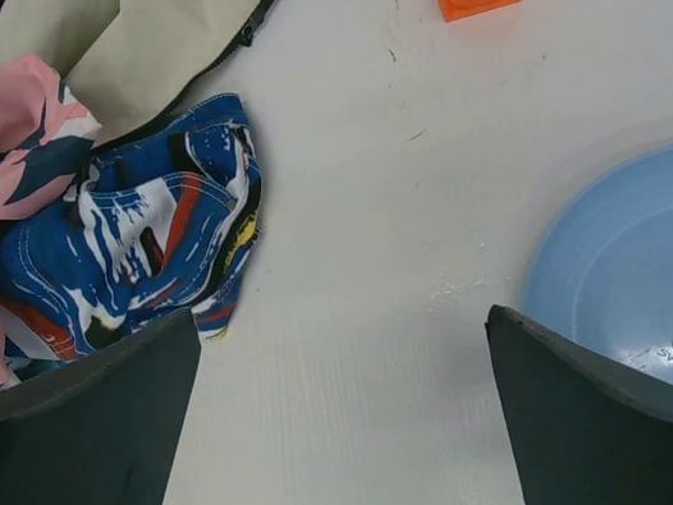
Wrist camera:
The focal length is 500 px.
How far does the round light blue plate at (655,267) lie from the point of view of this shot? Use centimetres. 26.7
Which one is closer to the lens, the spot at pixel (553,90) or the spot at pixel (523,451), in this image? spot at pixel (523,451)
Which one's further back, the spot at pixel (45,472) or the spot at pixel (561,100)? spot at pixel (561,100)
If you stretched a string from the spot at pixel (523,451) straight to the round light blue plate at (655,267), how long would it be? Use centimetres. 20.1
Has the spot at pixel (362,474) got more than 50 centimeters of space between it and the camera? (yes/no) No.
What is the direct line distance between the spot at pixel (495,411) and the spot at pixel (561,100)? Use centimetres. 19.8
What's the camera's distance to the spot at pixel (495,411)? Use centimetres. 29.3
In this picture, how far from the camera is the spot at pixel (562,114)? Use centimetres. 31.0
